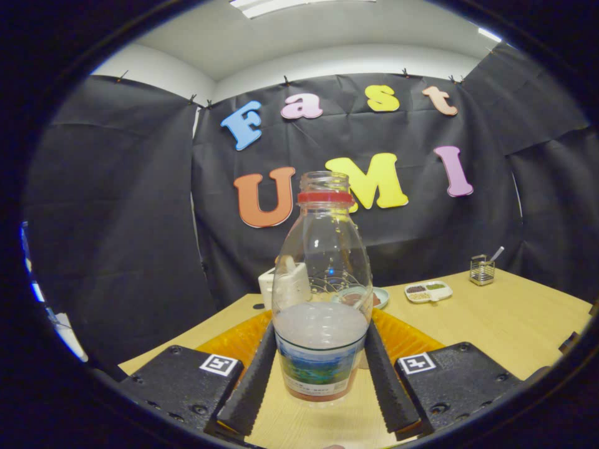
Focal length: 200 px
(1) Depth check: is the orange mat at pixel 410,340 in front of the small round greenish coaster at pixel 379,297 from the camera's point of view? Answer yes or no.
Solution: Yes
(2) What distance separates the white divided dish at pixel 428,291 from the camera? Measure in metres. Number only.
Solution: 0.550
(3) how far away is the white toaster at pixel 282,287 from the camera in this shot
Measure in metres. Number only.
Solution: 0.103
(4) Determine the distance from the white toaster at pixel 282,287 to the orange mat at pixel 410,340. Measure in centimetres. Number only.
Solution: 7.8
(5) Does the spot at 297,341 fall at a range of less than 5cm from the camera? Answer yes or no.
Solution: No
